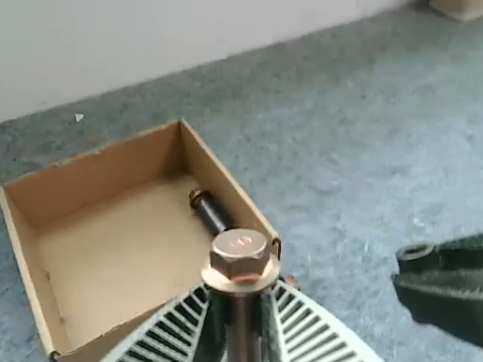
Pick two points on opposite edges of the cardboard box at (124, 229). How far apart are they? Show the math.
Real size ≈ 15.3 cm
Opposite edges: (26, 291), (225, 167)
Size in the image = √((225 − 26)² + (291 − 167)²) = 234 px
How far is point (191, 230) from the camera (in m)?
0.344
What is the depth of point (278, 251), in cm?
28.2
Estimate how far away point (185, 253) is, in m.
0.329
